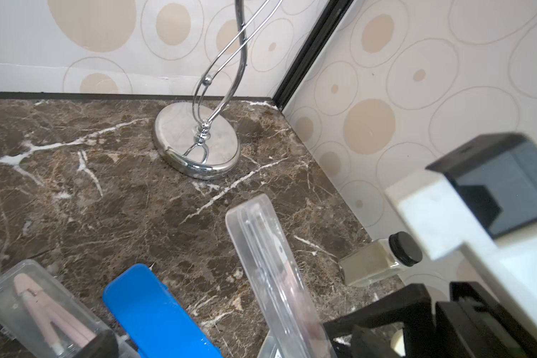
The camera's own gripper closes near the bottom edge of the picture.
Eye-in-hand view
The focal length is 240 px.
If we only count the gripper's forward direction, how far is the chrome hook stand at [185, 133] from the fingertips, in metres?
Something like 0.317m.
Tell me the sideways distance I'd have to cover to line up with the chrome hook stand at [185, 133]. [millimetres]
About 74mm left, I think.
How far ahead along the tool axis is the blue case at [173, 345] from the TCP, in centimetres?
About 8.5cm.
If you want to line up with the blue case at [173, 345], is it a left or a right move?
Left for the blue case at [173, 345].
